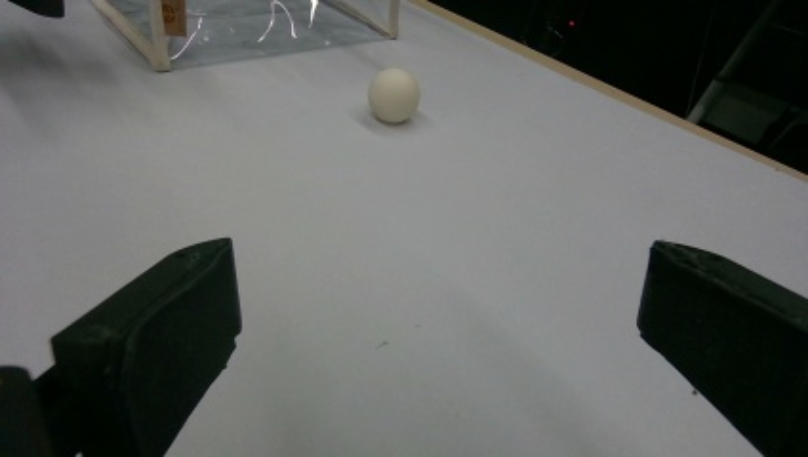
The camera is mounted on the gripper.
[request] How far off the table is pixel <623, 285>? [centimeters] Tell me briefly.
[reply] It's 0.0 cm up.
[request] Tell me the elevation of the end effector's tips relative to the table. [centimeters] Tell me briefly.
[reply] The drop is 8.2 cm.
